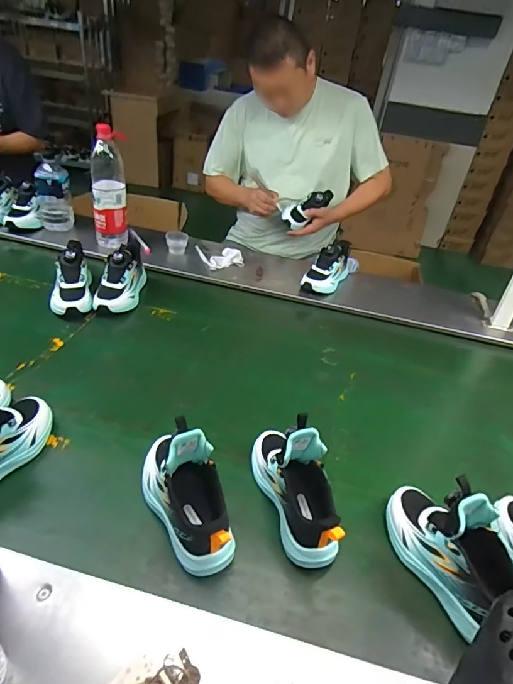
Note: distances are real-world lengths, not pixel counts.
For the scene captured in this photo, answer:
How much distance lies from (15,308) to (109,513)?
1.955ft

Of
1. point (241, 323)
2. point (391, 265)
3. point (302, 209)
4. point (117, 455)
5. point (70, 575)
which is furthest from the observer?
point (391, 265)

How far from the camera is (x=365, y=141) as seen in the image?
131.4 cm

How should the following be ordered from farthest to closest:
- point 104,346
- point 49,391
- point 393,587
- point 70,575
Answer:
point 104,346 → point 49,391 → point 393,587 → point 70,575

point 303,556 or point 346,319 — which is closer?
point 303,556

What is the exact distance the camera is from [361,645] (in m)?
0.492

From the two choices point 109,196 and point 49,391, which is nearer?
point 49,391

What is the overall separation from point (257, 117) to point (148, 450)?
1.116 meters

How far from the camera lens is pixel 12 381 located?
2.486 feet

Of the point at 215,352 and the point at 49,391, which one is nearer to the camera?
the point at 49,391

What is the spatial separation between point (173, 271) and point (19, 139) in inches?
27.62

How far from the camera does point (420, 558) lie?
0.551 m

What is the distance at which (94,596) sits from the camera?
46.9cm

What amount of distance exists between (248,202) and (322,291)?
16.34 inches

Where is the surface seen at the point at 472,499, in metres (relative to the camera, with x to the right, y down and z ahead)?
(0.260, 0.190, 0.511)

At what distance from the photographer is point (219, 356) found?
914mm

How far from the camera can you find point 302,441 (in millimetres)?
573

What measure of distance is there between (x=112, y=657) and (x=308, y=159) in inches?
50.80

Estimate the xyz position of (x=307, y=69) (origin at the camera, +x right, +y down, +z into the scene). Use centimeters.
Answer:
(13.5, -72.6, 113.0)

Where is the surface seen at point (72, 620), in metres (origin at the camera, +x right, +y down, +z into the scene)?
(-0.196, 0.296, 0.451)

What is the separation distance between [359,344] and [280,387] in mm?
278

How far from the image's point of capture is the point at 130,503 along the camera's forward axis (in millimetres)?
595

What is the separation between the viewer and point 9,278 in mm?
1036
